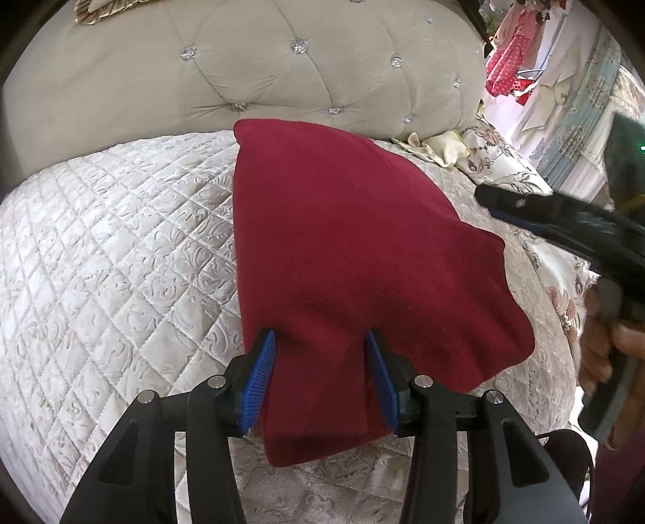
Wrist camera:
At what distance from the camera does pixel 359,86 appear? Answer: 308 mm.
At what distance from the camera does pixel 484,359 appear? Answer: 131 mm.
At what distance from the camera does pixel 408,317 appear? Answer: 137 mm.
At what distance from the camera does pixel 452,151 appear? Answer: 420 mm.
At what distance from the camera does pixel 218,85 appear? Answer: 248 mm.
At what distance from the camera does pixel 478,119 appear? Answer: 486 mm.
